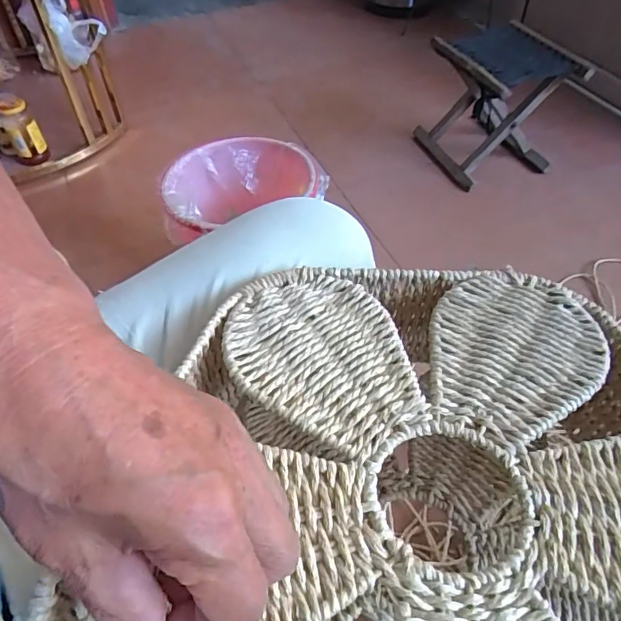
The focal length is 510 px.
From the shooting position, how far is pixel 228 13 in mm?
1872

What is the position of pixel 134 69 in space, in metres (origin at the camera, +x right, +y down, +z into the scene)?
(-0.592, -0.813, 1.718)

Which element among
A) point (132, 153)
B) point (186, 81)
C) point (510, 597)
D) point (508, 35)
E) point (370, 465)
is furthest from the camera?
point (186, 81)

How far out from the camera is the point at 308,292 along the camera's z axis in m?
0.36

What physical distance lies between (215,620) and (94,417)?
0.09 metres

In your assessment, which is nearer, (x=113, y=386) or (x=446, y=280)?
(x=113, y=386)

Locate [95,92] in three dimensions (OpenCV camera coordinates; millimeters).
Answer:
(-580, -589, 1377)

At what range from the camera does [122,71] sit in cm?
170.1

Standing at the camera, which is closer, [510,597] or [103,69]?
[510,597]

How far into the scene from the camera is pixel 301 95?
151.1 cm

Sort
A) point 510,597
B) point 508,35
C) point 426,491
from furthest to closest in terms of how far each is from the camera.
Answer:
point 508,35, point 426,491, point 510,597

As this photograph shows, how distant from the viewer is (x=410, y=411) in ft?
0.97

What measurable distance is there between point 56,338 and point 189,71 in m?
1.74

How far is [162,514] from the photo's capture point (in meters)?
0.17

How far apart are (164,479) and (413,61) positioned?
1.58 metres

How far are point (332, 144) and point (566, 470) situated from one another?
132.3cm

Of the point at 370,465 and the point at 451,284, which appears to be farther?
the point at 451,284

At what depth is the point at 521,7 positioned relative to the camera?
1724mm

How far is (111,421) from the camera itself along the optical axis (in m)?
0.17

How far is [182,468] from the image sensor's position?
0.566ft

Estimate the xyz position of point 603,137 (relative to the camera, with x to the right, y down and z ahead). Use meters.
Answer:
(0.698, -0.413, 1.216)

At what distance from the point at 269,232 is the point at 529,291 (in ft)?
0.66

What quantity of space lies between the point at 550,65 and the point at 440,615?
43.59 inches
